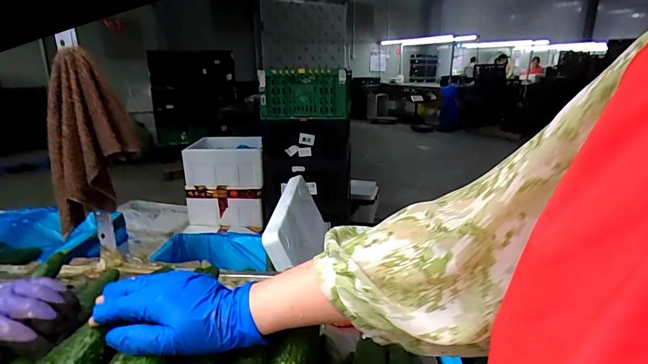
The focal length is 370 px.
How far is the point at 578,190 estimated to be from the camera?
8.26 inches

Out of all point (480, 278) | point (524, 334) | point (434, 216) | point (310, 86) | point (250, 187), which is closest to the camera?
point (524, 334)

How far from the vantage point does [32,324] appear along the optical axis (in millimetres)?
364

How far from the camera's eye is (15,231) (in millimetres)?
1116

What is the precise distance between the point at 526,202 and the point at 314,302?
0.631 feet

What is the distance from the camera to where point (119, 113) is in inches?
26.07

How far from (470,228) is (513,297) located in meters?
0.051

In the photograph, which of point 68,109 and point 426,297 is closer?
point 426,297

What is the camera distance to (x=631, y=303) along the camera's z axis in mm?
143

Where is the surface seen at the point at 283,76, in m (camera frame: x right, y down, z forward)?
(-0.186, -0.486, 1.713)

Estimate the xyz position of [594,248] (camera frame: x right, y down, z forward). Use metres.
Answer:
(0.136, 0.033, 0.187)

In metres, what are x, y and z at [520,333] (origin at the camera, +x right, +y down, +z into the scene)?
(0.125, 0.096, 0.235)

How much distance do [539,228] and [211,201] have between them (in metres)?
2.198

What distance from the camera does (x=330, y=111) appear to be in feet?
5.529

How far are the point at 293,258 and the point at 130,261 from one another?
1.095 ft

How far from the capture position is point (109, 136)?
63.6 centimetres

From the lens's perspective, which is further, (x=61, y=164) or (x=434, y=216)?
(x=61, y=164)

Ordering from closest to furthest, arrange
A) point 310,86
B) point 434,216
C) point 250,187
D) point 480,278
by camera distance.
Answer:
point 480,278, point 434,216, point 310,86, point 250,187

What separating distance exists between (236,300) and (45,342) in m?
0.197

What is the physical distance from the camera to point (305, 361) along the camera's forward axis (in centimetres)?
35.6

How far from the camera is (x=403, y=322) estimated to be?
28.8 centimetres

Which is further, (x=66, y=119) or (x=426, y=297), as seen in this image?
(x=66, y=119)

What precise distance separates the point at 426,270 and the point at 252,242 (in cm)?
93.5
